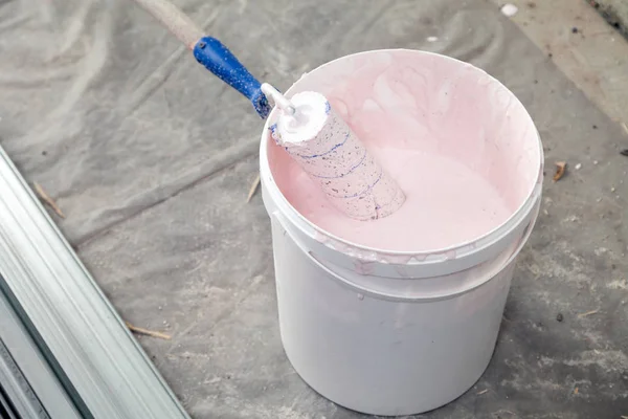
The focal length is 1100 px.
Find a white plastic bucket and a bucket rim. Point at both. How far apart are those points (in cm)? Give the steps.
White plastic bucket: pixel (398, 294), depth: about 109.8 cm
Bucket rim: pixel (406, 254), depth: about 105.5 cm
Offset in the image plane: about 4.3 cm
Depth offset = 109.8 - 105.5 = 4.3 cm
Distance = sqrt(offset in the image plane^2 + depth offset^2) = sqrt(4.3^2 + 4.3^2) = 6.1 cm
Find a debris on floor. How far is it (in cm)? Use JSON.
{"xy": [148, 332], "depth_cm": 144.2}
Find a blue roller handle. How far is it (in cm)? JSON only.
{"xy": [230, 71], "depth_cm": 116.1}
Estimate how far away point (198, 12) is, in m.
1.799
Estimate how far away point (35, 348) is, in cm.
131.3
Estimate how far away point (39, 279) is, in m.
1.430
